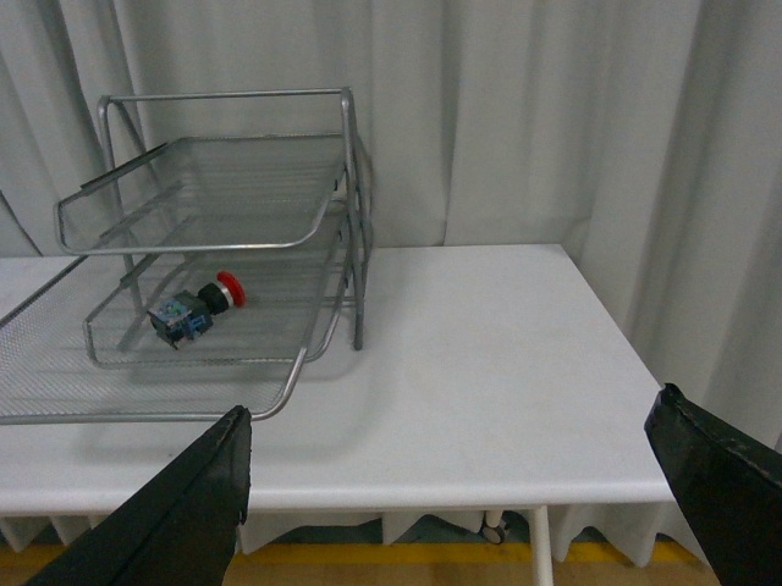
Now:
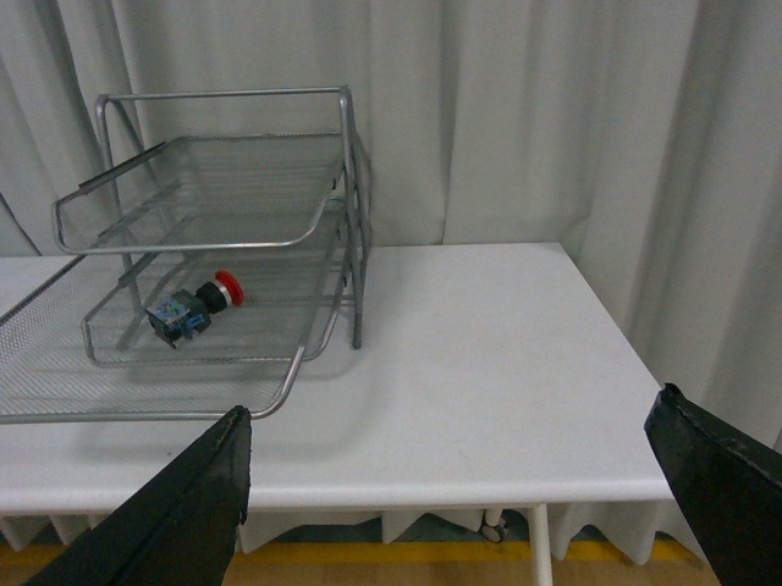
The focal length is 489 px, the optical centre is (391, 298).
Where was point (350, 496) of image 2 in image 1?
[351, 497]
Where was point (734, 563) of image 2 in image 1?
on the gripper
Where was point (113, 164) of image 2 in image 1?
[114, 165]
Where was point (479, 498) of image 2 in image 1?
[480, 500]
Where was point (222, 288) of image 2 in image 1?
[224, 289]
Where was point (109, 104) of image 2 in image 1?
[111, 105]
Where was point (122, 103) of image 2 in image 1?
[124, 104]
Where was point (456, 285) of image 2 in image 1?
[457, 286]
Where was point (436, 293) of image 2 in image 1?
[437, 294]
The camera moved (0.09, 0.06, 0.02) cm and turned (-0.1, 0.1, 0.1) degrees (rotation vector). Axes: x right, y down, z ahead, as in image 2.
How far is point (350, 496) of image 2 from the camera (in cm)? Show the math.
In image 1: (351, 497)
Lens distortion: small
With the camera's turn undone = (351, 497) rotated by (0.1, -0.1, -0.1) degrees = (351, 496)
Parallax in x = 351 − 350 = 1 px, too small to triangulate
Depth ≈ 39.4 cm
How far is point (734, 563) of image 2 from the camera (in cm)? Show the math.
In image 1: it moves with the camera, so can't triangulate
Depth ≈ 7.9 cm
